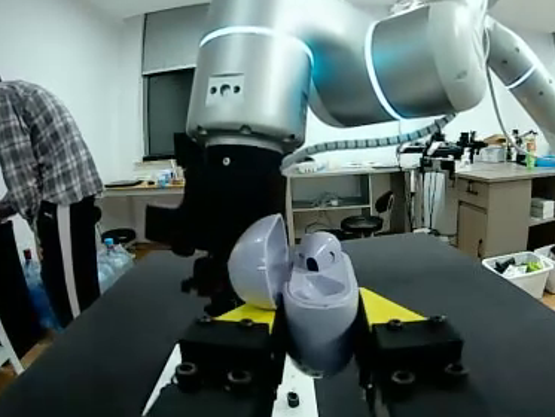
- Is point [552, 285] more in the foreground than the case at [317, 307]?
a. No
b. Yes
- a. No
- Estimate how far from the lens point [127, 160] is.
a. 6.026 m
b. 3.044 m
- b. 3.044 m
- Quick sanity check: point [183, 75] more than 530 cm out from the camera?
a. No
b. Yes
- a. No
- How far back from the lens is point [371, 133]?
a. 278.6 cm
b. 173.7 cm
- a. 278.6 cm
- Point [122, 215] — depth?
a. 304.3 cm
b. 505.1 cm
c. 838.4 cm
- a. 304.3 cm
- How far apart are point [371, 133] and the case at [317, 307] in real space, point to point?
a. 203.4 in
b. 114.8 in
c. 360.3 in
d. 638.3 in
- b. 114.8 in
